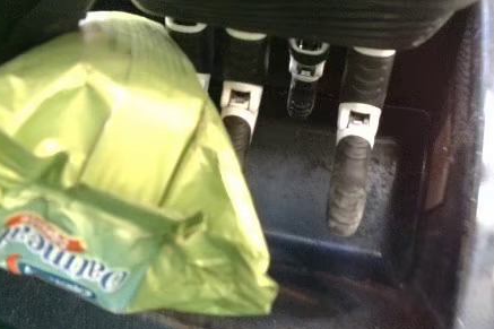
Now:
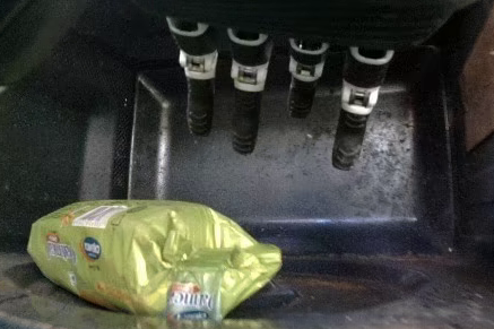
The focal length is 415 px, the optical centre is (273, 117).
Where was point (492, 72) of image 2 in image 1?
[443, 160]
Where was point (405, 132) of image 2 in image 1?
[387, 179]
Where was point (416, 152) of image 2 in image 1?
[392, 197]
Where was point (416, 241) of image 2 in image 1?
[376, 272]
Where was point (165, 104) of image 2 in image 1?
hidden
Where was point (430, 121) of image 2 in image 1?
[409, 174]
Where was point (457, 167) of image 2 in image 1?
[419, 220]
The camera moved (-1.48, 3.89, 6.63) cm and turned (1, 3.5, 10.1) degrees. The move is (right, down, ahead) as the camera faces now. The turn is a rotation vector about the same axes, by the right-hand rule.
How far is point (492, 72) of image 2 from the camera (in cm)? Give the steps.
Match in image 1: (443, 160)
Lens distortion: too large to triangulate
Estimated depth ~ 19.7 cm
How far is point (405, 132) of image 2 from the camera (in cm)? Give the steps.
Match in image 1: (387, 179)
Lens distortion: small
Without the rotation = (387, 179) rotated by (-1, -3.5, -10.1) degrees = (370, 167)
Shift in x = 370 - 405 = -35 px
Pixels from centre = 370 - 273 = 97 px
Depth = (focal length * move right - pixels from centre * move ahead) / shift = (415 * (-1.48) - 97 * 6.63) / (-35) = (-614.2 - 643.11) / (-35) = -1257.31 / (-35) = 35.9 cm
